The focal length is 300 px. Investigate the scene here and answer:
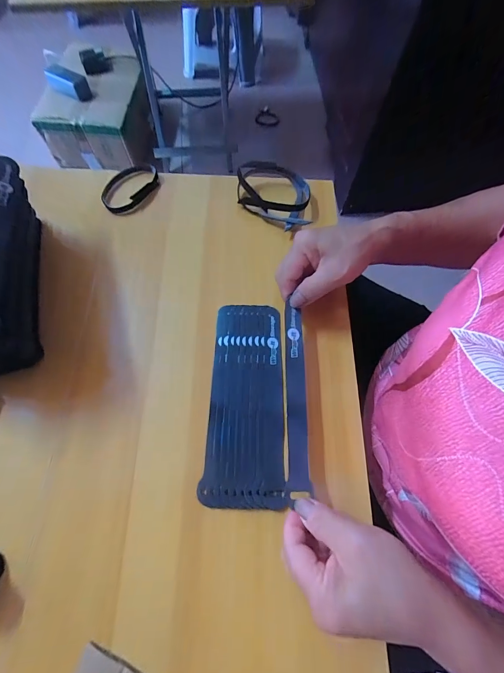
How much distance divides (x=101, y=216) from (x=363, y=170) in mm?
797

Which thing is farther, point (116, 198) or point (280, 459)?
point (116, 198)

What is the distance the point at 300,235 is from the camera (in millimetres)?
296

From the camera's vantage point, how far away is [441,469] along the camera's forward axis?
0.199 metres

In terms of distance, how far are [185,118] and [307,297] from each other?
4.003ft

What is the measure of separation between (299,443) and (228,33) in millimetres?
1753

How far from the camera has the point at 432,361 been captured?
223 millimetres

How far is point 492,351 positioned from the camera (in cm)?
19.3

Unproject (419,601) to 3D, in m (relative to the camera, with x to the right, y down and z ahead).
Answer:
(0.105, 0.166, 0.190)

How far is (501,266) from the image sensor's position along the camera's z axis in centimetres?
20.6

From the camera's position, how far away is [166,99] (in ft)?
3.936

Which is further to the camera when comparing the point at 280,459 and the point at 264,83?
the point at 264,83

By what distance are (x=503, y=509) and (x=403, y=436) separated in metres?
0.082

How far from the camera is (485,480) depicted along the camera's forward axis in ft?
0.586

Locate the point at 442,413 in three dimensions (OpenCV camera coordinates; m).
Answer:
(0.130, 0.052, 0.208)

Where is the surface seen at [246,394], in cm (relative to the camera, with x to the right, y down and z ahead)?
(-0.6, 6.1, 31.9)

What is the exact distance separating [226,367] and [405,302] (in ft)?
1.034

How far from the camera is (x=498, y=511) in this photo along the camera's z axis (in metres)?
0.170

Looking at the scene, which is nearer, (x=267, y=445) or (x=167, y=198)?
(x=267, y=445)

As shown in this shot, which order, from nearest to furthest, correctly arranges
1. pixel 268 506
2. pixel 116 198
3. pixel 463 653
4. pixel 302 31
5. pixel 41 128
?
pixel 463 653 < pixel 268 506 < pixel 116 198 < pixel 41 128 < pixel 302 31

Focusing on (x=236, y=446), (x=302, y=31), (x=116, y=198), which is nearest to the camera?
(x=236, y=446)

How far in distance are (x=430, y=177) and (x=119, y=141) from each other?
3.286ft

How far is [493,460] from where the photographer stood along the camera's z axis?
0.180m
